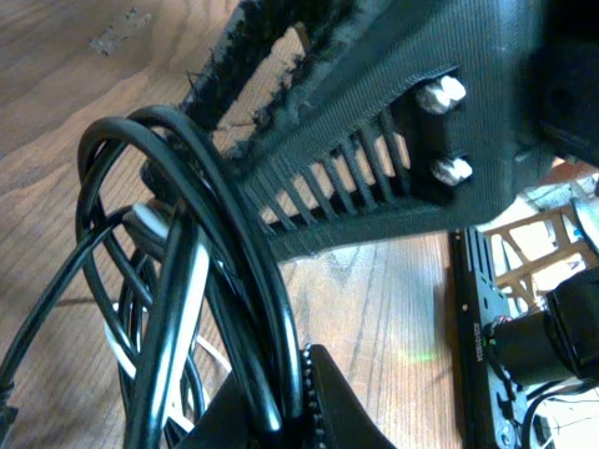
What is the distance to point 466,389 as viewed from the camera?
0.391 meters

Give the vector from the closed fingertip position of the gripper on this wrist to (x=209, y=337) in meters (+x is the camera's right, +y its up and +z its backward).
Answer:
(-0.051, -0.034, -0.147)

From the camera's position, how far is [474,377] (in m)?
0.391

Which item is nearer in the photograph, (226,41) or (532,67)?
(532,67)

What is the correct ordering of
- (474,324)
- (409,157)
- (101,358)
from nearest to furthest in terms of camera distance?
1. (409,157)
2. (101,358)
3. (474,324)

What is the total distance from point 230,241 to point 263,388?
0.085ft

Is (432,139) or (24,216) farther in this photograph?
(24,216)

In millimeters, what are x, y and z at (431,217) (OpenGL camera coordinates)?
(31, 2, -98)

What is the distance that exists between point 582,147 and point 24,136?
25.7cm

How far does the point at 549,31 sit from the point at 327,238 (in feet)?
0.199

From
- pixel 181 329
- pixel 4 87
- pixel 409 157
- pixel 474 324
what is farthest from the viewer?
pixel 474 324

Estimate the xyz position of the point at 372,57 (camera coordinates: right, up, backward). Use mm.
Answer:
(12, 28, -69)

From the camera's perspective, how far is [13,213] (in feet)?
0.655

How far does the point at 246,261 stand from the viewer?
72 mm

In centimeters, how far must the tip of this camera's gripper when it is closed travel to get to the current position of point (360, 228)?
3.8

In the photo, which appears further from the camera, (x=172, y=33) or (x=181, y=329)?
(x=172, y=33)

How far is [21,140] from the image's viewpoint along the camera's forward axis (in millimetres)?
220

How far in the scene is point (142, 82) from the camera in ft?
0.994

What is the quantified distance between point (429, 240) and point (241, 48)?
0.443 m

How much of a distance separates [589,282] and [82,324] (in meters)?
0.378

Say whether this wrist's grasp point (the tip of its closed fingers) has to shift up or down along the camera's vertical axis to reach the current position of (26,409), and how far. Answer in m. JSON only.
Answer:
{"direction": "down", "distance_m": 0.046}

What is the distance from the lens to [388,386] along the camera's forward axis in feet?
1.086

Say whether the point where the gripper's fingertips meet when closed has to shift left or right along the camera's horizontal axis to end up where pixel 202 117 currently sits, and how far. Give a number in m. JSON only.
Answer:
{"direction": "left", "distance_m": 0.022}

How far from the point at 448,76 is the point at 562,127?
3.4cm

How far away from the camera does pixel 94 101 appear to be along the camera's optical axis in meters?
0.265

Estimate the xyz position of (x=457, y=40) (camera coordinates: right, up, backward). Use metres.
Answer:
(0.026, 0.031, -0.068)

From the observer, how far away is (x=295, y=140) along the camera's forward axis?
0.252 feet
